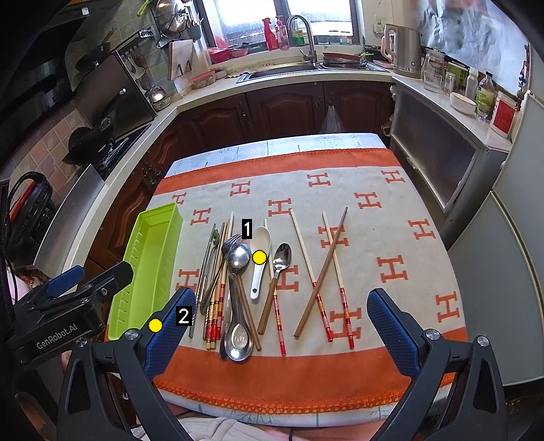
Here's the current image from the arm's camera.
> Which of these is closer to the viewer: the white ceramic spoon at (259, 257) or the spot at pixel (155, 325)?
the spot at pixel (155, 325)
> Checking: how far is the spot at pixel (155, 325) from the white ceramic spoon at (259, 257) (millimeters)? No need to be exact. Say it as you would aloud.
two hundred seventy millimetres
